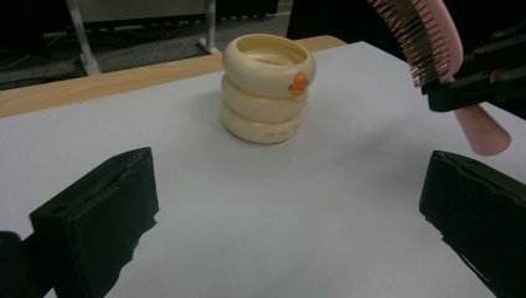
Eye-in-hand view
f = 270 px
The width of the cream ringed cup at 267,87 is 9 cm.
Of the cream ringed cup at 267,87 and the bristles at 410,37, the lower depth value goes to the bristles.
